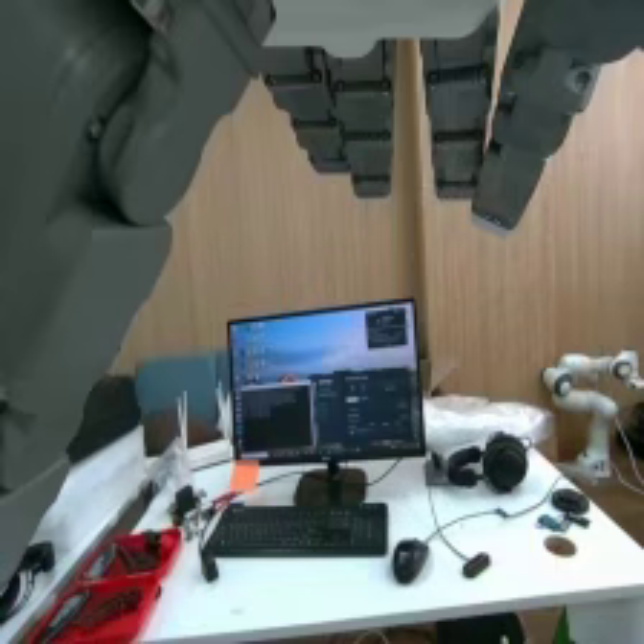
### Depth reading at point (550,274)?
~2.53 m.

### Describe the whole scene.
A grey robotic hand hangs into view above a white desk in front of wood-panelled walls. The desk holds a switched-on monitor, a black keyboard, a mouse, headphones and some cables, with a red case of tools at the left. A white robot arm stands in the background on the right.

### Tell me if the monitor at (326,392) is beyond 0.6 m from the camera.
Yes.

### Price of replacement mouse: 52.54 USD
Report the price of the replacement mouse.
The replacement mouse costs 52.54 USD.

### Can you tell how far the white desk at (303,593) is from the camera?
~0.80 m.

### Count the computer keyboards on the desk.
One keyboard

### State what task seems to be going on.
No clear task; robot hand raised over a desk

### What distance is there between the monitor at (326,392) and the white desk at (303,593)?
~0.41 m.

